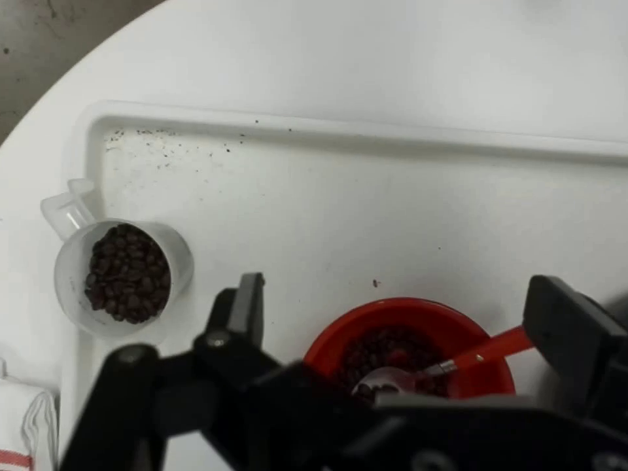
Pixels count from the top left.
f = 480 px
Checking the surface at [158, 292] against the surface at [272, 339], the farther from the camera turns out to be the surface at [272, 339].
Of the surface at [457, 319] and the surface at [32, 84], the camera is farther from the surface at [32, 84].
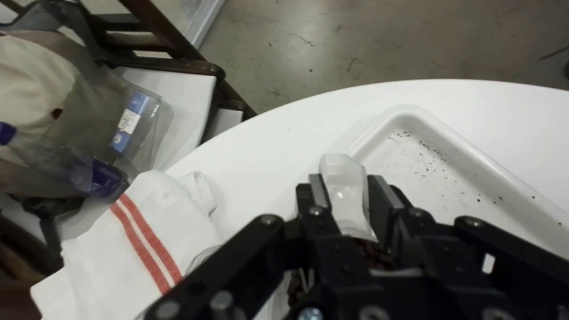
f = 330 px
Checking the surface at [387, 23] against the surface at [238, 120], the farther from the camera turns out to be the surface at [387, 23].
Of the surface at [189, 35] and the surface at [508, 149], the camera is farther from the surface at [189, 35].
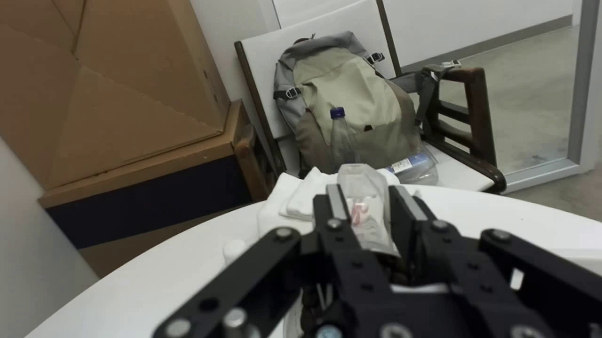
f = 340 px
Checking the surface at [192, 150] against the surface at [561, 35], the farther from the camera turns out to be the surface at [561, 35].
Of the surface at [335, 256] and the surface at [78, 287], the camera is farther from the surface at [78, 287].
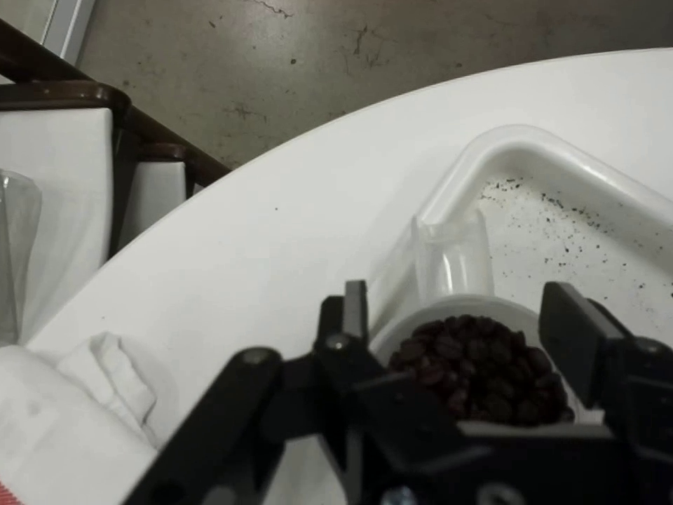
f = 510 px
Of the surface at [630, 447] and the surface at [174, 408], the camera is farther from the surface at [174, 408].
